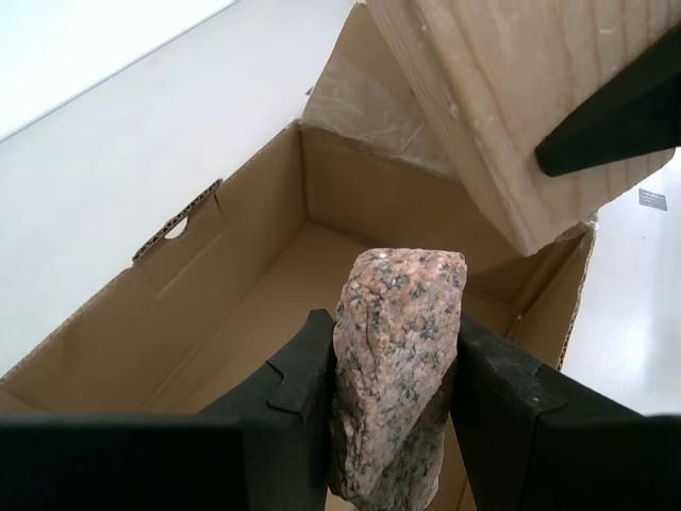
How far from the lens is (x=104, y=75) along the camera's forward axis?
0.483 m

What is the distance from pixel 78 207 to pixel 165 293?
205 millimetres

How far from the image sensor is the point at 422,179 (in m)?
0.257

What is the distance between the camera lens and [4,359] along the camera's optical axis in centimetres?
28.2

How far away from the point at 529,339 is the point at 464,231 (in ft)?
0.254

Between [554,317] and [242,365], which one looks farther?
[242,365]

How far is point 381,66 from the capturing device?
0.247m

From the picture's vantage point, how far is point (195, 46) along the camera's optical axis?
53.7cm

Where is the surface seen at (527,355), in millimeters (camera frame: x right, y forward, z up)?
(33, 76, -18)

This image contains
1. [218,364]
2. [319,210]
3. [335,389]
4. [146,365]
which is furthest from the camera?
[319,210]

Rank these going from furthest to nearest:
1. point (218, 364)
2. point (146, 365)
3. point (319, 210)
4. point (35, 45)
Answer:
point (35, 45) → point (319, 210) → point (218, 364) → point (146, 365)

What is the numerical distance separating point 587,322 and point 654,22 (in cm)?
25.4

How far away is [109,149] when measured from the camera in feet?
1.356

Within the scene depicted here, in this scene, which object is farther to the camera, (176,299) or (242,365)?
(242,365)

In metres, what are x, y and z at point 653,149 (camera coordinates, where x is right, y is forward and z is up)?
(0.082, 0.111, 0.030)

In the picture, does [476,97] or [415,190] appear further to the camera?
[415,190]

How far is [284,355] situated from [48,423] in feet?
0.147

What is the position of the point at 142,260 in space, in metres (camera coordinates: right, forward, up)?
(-0.104, 0.206, -0.001)

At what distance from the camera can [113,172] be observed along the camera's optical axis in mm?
394

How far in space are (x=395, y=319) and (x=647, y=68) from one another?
9.1 cm

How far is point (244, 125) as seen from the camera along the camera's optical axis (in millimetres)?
442

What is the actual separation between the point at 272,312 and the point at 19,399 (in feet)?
0.511

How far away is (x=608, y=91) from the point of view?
104mm
